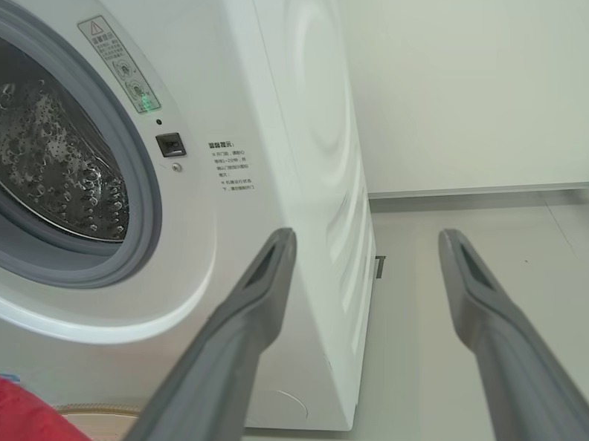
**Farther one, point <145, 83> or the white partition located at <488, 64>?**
The white partition located at <488, 64>

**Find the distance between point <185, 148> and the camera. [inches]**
13.5 inches

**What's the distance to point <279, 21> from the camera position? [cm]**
34.7 centimeters

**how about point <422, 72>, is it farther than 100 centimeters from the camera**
No

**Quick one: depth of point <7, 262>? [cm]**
50.1 centimeters

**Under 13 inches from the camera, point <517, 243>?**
No

